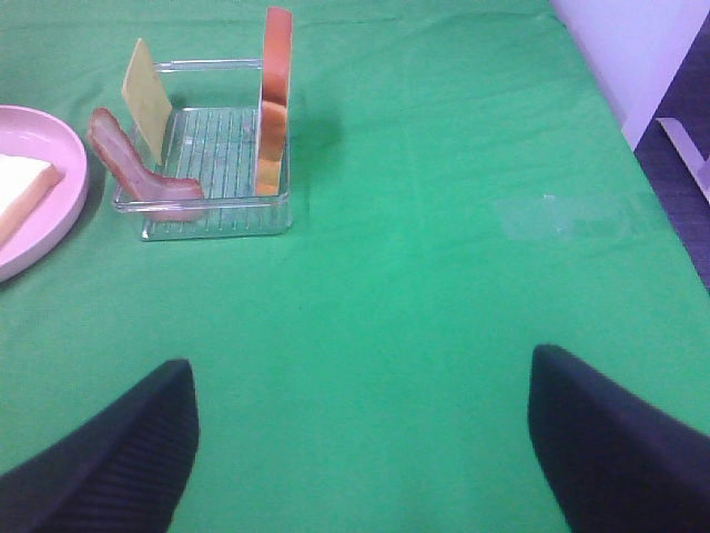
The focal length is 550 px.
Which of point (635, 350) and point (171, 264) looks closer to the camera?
point (635, 350)

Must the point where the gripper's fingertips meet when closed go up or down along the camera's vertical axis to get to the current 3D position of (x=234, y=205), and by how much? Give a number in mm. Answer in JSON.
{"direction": "up", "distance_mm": 63}

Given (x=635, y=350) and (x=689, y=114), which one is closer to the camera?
(x=635, y=350)

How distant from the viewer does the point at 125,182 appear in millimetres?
429

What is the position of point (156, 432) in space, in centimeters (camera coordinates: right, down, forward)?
(-3.4, 3.2, 9.7)

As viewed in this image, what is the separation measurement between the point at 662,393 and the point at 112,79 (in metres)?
0.577

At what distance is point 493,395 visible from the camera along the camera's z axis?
0.372m

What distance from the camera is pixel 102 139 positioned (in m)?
0.409

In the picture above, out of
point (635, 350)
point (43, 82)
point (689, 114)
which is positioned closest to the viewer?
point (635, 350)

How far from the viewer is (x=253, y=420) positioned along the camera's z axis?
35.9 centimetres

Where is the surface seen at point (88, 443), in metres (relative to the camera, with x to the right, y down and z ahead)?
(-0.040, 0.029, 0.083)

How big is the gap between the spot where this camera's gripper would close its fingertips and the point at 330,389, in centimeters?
26.1

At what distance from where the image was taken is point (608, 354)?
0.393 metres

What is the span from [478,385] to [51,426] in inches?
10.90

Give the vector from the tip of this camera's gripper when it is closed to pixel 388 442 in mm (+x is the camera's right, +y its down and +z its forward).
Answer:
(21, 92, 231)

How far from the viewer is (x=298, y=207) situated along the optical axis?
478 mm

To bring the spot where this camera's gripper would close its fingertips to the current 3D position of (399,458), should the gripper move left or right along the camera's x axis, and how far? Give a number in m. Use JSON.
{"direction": "right", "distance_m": 0.028}

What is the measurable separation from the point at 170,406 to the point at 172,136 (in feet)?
1.559

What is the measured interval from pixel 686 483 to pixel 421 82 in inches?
22.32

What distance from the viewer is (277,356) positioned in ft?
1.271

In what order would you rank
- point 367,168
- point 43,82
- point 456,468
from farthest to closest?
point 43,82 → point 367,168 → point 456,468

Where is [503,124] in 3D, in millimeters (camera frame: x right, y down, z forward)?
(148, -121, 554)

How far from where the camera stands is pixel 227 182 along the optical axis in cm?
49.6

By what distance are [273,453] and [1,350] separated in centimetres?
20.6

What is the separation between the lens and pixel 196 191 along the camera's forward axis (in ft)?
1.540

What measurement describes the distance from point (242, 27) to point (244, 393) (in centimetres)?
46.2
